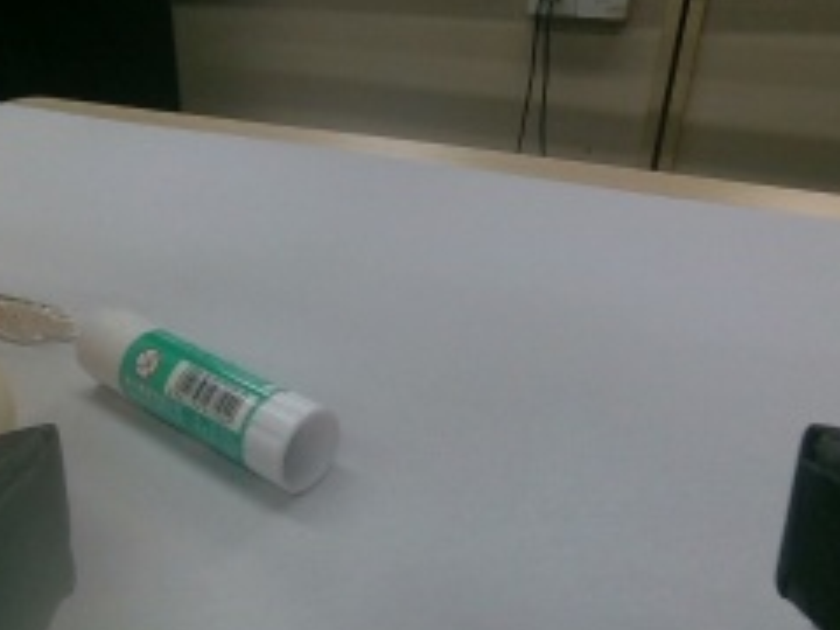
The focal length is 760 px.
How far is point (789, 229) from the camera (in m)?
0.35
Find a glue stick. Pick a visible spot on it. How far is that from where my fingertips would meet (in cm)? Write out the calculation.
Where the fingertips would meet: pixel (412, 446), depth ≈ 11.2 cm
Glue stick: pixel (257, 421), depth ≈ 20.4 cm
Ahead = object depth - fingertip depth = 20.4 - 11.2 = 9.2 cm
Right of the fingertips ≈ -3.4 cm
Down from the fingertips ≈ -0.1 cm
Straight-line distance = √(ahead² + right² + down²) = √(9.2² + (-3.4)² + (-0.1)²) = 9.8 cm
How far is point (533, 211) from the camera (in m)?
0.38
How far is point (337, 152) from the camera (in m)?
0.46
